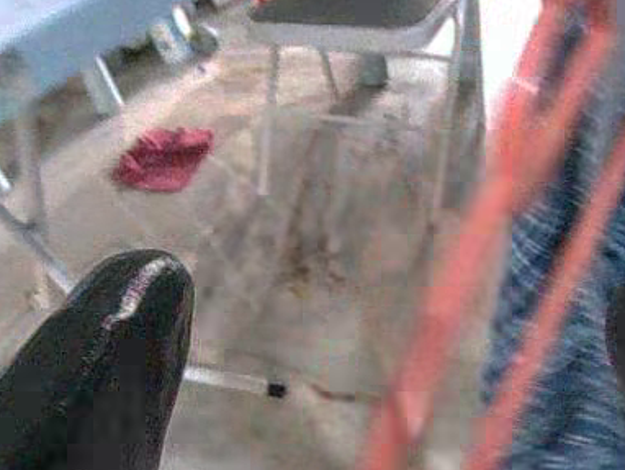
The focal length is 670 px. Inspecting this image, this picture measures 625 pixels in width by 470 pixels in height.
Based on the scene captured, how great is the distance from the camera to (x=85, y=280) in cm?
8.8

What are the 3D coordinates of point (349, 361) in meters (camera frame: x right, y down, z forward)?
(0.063, 0.211, 1.108)

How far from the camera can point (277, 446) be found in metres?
1.009

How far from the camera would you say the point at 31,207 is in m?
0.935

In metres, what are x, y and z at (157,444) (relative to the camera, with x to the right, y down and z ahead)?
(-0.021, 0.028, 0.090)

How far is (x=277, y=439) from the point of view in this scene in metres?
1.016

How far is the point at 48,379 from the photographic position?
6.8cm

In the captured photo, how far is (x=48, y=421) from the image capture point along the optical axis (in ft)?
0.207

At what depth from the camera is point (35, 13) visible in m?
0.480

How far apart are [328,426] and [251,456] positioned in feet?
0.404

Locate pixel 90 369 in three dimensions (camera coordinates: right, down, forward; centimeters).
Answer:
(-2.2, 1.4, 6.9)

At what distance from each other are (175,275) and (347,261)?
120.3 cm

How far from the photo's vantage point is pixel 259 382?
1071mm

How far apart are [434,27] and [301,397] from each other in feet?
2.220

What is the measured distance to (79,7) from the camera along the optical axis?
1.597 feet

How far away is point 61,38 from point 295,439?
0.712 metres
